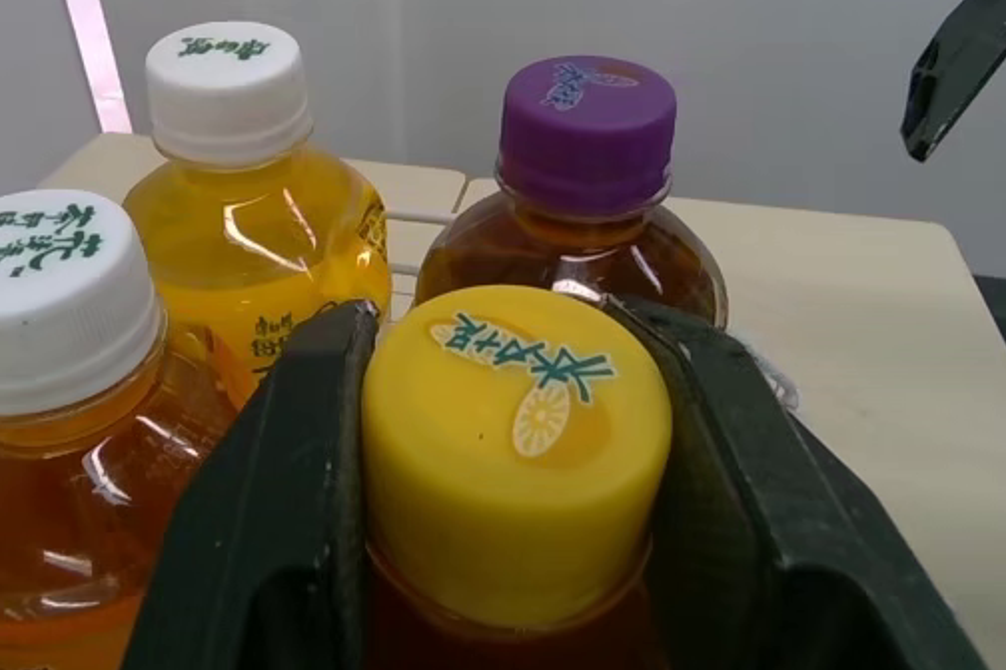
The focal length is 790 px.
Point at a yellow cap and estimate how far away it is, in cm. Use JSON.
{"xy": [519, 413], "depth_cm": 7.1}
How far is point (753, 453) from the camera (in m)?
0.065
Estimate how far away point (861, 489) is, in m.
0.063
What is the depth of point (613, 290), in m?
0.132
